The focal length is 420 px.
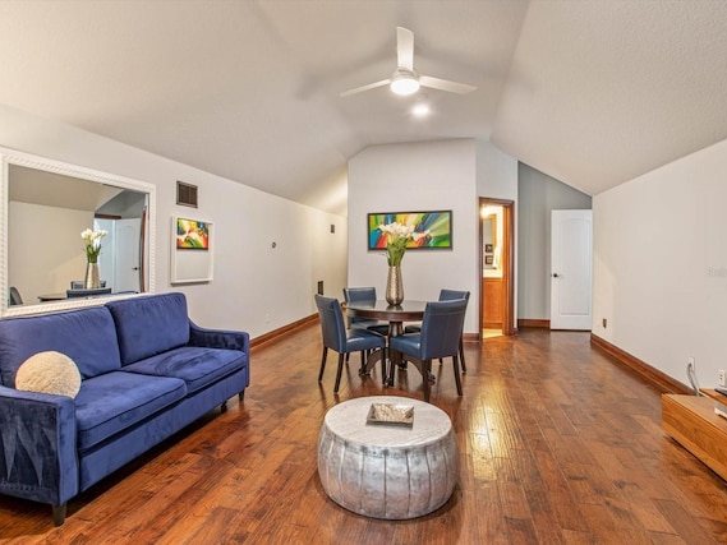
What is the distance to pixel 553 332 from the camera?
6648mm

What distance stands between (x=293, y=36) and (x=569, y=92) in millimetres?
2323

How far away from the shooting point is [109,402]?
82.4 inches

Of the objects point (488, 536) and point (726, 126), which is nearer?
point (488, 536)

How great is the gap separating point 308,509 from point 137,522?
77cm

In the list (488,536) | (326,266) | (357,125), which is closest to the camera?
(488,536)

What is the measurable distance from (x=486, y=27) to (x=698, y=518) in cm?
321

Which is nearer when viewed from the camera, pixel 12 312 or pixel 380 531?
pixel 380 531

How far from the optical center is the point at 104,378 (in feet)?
8.17

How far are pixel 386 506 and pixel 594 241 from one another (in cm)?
524

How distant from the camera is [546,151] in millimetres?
5213

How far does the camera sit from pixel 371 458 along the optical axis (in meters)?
1.89

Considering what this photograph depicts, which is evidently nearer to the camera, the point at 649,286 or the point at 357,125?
the point at 649,286

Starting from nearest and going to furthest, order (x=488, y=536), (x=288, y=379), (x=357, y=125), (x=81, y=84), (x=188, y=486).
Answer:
(x=488, y=536), (x=188, y=486), (x=81, y=84), (x=288, y=379), (x=357, y=125)

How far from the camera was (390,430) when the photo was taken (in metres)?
2.04

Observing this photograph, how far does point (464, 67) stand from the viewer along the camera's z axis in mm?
3827

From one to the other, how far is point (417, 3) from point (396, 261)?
2.20 meters

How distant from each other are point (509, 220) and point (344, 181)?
2.95 metres

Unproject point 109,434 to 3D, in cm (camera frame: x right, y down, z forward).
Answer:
(-126, 80, 201)

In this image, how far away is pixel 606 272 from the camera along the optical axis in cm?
545

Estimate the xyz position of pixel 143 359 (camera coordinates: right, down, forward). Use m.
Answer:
(-1.58, 0.62, 2.94)

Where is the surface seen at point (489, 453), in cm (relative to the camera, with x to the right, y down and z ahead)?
(77, 110, 258)

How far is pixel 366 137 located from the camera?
5.91m
